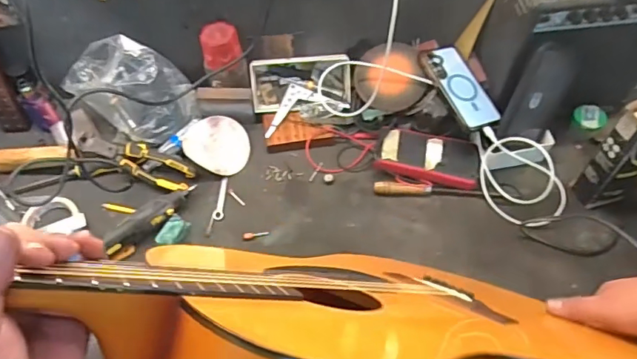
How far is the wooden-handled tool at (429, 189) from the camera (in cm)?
80.7
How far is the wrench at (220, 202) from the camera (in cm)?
84.2
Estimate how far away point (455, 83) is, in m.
0.816
